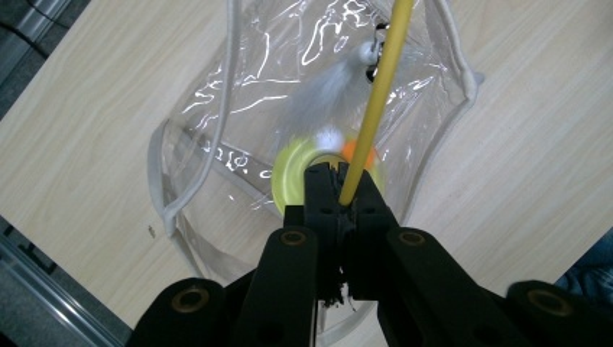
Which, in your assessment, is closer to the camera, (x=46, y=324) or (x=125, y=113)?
(x=125, y=113)

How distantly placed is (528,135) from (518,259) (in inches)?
5.48

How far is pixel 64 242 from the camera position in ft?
1.230

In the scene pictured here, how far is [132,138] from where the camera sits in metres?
0.359

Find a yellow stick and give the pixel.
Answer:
(375,94)

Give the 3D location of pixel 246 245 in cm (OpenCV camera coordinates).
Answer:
(-7.0, 8.3, 36.4)

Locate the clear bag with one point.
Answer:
(217, 109)

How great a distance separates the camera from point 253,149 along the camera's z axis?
1.158 feet

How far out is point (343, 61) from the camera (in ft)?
1.113

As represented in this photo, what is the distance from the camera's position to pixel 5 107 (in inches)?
39.90

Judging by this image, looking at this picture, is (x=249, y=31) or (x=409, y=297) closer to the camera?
(x=409, y=297)

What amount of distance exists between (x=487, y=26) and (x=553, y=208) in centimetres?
21.2

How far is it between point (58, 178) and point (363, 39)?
1.268 ft

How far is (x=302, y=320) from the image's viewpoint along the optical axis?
0.051m

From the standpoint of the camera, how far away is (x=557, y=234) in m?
0.346

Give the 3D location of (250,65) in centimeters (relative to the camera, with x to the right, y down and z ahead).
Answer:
(-6.1, -11.9, 34.5)

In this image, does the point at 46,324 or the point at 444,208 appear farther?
the point at 46,324

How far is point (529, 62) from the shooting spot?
33.4 cm

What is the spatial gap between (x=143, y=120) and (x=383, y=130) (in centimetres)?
27.1
